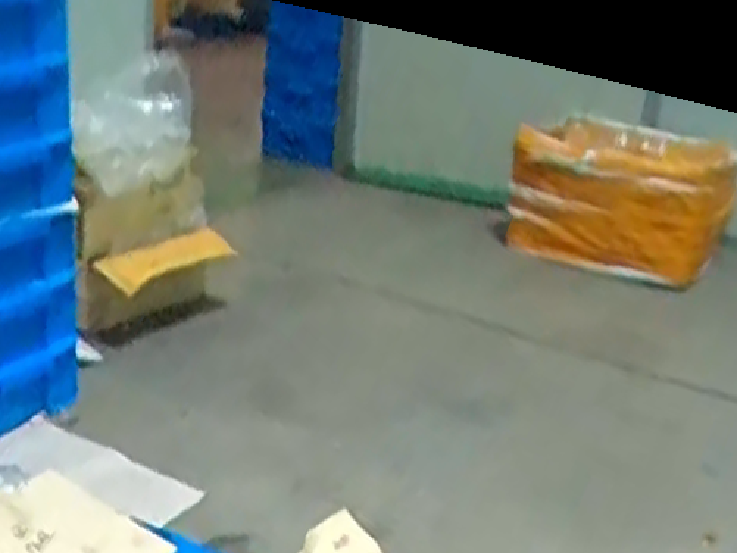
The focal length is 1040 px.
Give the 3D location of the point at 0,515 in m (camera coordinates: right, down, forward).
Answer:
(-0.299, 0.195, 0.831)

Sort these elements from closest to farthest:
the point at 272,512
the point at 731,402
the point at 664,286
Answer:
the point at 272,512
the point at 731,402
the point at 664,286

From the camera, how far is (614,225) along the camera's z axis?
1862 millimetres

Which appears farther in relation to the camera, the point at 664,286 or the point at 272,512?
the point at 664,286

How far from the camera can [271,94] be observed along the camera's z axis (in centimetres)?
279.6

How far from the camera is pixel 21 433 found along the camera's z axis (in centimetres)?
136.8

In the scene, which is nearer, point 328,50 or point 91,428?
point 91,428

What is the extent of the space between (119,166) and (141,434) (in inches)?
16.67

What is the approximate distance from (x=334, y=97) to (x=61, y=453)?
1484 millimetres

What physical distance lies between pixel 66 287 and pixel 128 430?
30.2 cm

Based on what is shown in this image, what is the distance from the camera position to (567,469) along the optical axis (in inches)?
56.36

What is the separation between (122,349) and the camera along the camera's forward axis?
1635 mm

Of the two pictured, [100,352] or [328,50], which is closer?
[100,352]

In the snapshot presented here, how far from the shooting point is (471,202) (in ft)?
6.830

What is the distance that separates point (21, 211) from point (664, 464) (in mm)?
917

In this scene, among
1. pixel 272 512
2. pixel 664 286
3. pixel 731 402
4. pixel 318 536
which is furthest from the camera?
pixel 664 286

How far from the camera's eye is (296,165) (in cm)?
283.7

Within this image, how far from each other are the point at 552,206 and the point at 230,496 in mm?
882

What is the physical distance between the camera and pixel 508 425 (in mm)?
1572

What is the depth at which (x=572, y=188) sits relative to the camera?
175.6 cm

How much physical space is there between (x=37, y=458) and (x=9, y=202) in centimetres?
33.3

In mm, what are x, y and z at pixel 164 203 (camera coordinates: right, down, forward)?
(-344, -122, 1729)

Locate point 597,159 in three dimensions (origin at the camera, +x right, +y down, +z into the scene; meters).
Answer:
(0.346, -0.177, 1.585)
